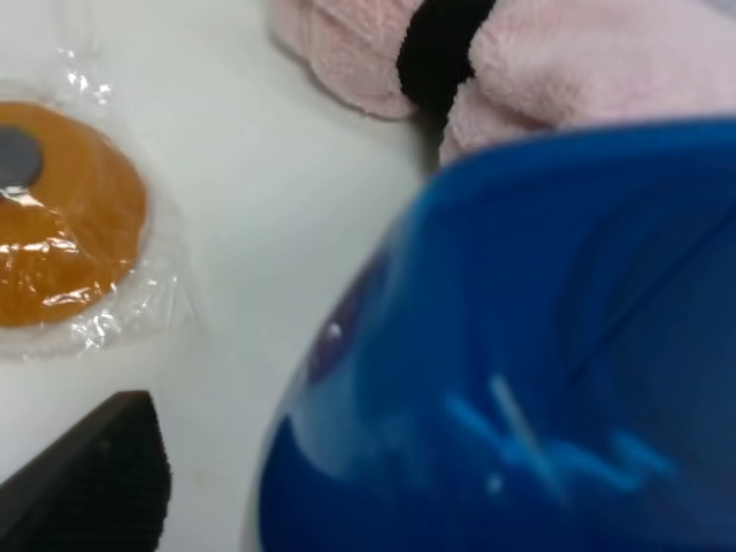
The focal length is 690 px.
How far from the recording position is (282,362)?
0.219 meters

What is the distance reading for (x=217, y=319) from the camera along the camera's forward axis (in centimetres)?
22.6

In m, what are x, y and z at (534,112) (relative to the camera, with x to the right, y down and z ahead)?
(0.046, -0.046, 0.192)

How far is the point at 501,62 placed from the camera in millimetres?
192

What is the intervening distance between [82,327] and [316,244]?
0.270 feet

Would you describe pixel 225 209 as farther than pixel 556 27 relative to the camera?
Yes

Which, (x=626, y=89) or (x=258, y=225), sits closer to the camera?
(x=626, y=89)

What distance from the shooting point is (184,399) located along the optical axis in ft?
0.691

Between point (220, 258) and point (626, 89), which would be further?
point (220, 258)

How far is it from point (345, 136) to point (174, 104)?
0.068 m

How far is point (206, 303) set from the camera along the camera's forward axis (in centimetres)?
22.8

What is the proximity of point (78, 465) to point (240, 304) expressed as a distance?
0.141 metres

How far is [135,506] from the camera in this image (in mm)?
104

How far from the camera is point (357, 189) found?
0.260 metres

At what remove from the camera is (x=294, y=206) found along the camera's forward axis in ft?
0.832

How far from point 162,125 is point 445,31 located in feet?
0.378

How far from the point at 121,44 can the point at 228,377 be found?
15.4 cm

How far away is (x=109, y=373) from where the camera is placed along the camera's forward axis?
212mm

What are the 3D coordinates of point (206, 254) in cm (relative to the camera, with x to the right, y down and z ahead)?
(-5.5, -0.9, 23.7)

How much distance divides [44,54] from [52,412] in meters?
0.137

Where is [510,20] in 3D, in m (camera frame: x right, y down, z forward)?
(0.040, -0.072, 0.193)
